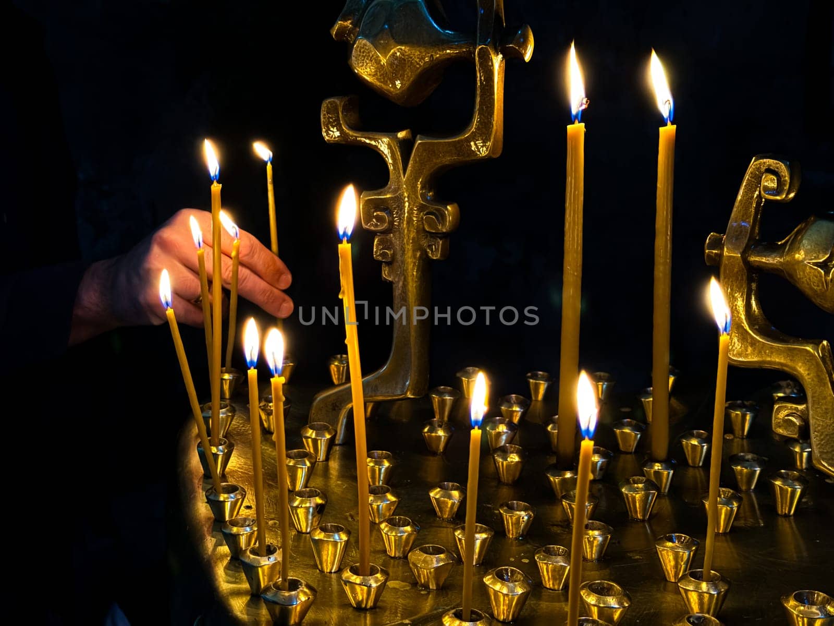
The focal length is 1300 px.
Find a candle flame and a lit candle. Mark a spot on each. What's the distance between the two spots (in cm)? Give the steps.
Candle flame: at (575, 86), depth ~ 85.5 cm
Lit candle: at (573, 266), depth ~ 90.2 cm
Difference in the image plane ~ 11.7 cm
Depth difference = 90.2 - 85.5 = 4.7 cm
Straight-line distance = sqrt(difference in the image plane**2 + depth difference**2) = sqrt(11.7**2 + 4.7**2) = 12.6 cm
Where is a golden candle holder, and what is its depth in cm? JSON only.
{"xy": [703, 592], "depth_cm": 74.4}
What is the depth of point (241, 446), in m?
0.98
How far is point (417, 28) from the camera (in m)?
0.95
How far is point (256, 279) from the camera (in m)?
1.12
